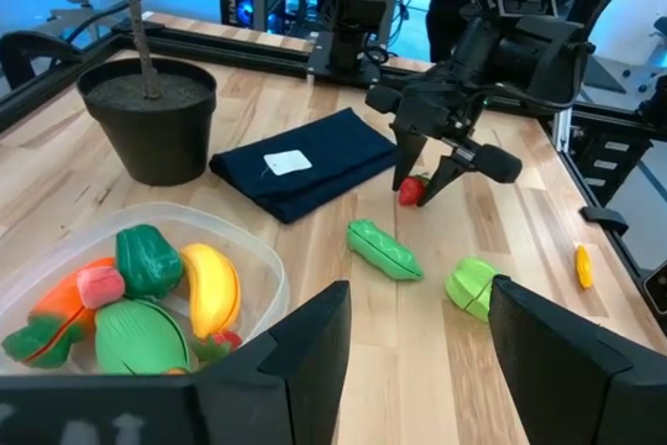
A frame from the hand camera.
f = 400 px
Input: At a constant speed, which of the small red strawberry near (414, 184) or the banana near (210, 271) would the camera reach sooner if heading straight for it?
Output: The banana
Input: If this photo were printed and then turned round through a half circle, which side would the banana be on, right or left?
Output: Right
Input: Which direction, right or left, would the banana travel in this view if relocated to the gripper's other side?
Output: Right
